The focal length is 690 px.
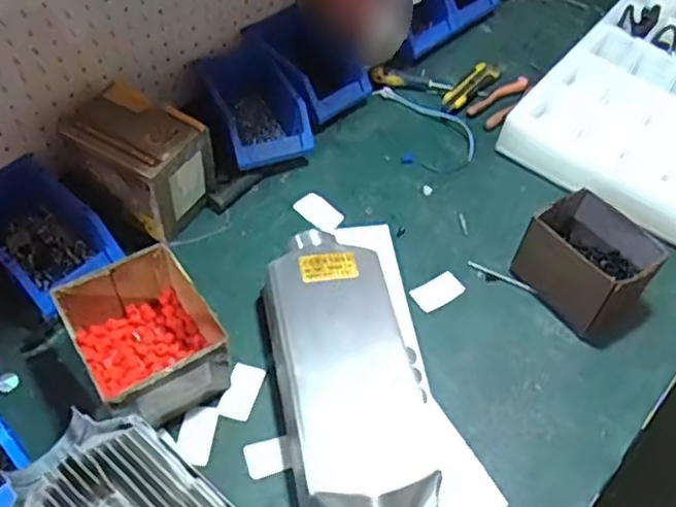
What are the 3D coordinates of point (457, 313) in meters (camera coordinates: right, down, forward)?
(0.146, 0.074, 0.847)

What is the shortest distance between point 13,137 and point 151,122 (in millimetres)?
164

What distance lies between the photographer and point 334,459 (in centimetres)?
67.2

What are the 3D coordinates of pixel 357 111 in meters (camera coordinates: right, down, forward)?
(0.029, -0.214, 1.047)

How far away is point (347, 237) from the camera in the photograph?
894 mm

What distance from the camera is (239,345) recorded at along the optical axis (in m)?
0.81

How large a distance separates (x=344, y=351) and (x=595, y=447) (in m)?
0.30

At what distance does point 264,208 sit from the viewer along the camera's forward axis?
3.053ft

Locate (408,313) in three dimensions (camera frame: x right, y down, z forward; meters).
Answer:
(0.085, 0.073, 0.834)

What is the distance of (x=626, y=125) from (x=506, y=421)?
50.2 cm

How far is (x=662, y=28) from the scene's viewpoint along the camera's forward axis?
1163mm

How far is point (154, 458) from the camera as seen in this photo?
1.742 feet

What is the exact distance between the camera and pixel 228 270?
2.827 ft

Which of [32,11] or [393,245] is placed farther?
[393,245]

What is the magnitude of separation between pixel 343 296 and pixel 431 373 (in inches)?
5.46

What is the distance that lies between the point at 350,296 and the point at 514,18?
68.5cm

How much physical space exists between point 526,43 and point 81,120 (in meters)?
0.73

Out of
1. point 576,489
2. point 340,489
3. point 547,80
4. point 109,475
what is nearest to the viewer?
point 109,475

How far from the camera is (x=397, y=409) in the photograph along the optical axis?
29.10 inches

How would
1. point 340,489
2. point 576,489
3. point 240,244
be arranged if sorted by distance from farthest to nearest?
1. point 240,244
2. point 576,489
3. point 340,489

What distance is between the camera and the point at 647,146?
0.99m

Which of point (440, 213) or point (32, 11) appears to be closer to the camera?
point (32, 11)

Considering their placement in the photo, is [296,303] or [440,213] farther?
[440,213]
